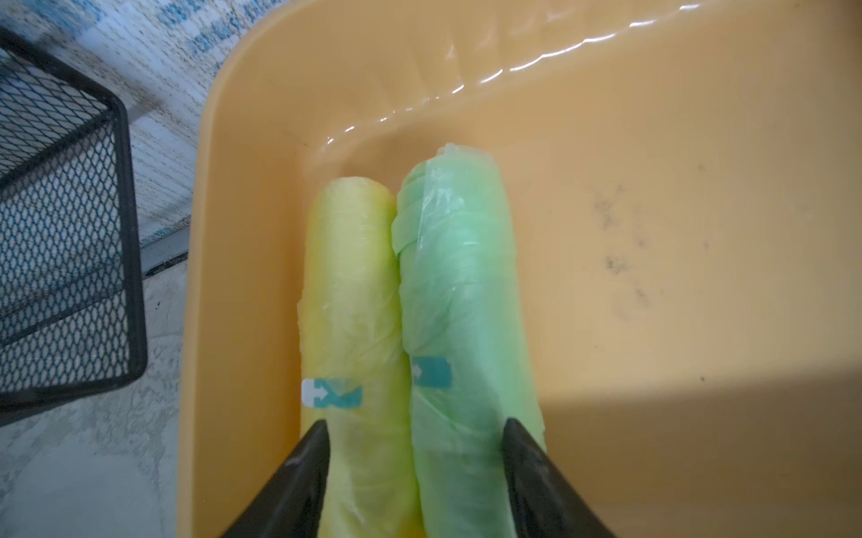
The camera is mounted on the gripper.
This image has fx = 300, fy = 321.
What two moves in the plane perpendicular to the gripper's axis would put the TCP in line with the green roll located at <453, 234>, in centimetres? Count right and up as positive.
(1.2, 5.2)

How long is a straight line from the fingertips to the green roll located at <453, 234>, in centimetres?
6.0

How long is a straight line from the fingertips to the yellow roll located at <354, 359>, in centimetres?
2.9

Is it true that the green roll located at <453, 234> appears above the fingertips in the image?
yes

